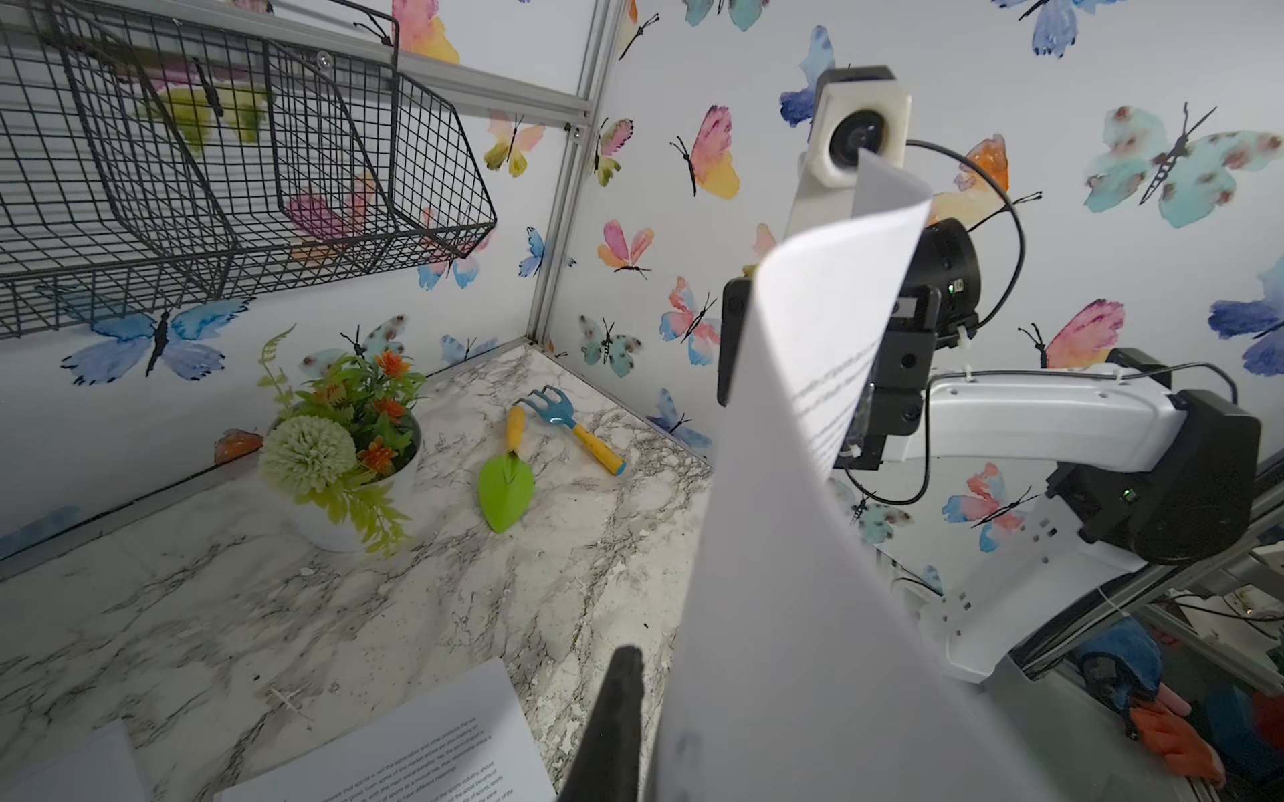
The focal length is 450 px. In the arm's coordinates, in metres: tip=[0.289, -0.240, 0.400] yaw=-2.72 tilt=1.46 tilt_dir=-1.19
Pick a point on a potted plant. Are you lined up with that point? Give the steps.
Potted plant: pixel (339, 452)
Spot straight below the gripper: (648, 663)
Error right in the image: about -0.198 m
Error up in the image: about 0.247 m
Image right, in the arm's axes = (cos(yaw), sin(yaw)) = (cos(-2.72), sin(-2.72)) = (-0.912, -0.409)
Image up, in the arm's axes = (-sin(yaw), cos(yaw)) = (0.409, -0.912)
Move = error right * image right + error up * image up = -0.198 * (-0.912, -0.409) + 0.247 * (0.409, -0.912) = (0.282, -0.144) m
Target = tip + move = (0.289, -0.240) + (0.282, -0.144) = (0.571, -0.384) m
Length of the move = sqrt(0.282^2 + (-0.144)^2) = 0.317 m
Lined up (within 0.02 m)? 0.317 >= 0.02, so no
